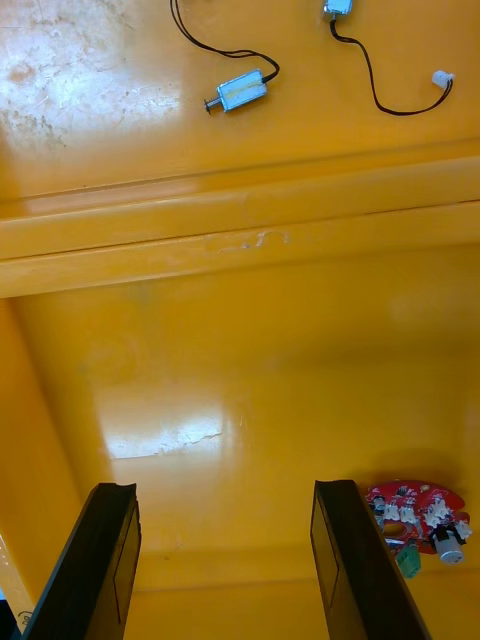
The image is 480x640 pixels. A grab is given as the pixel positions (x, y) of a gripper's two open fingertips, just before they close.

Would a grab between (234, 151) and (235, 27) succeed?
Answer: Yes

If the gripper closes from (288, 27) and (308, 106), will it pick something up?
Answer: No

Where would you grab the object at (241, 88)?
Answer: [[220, 58], [246, 132]]

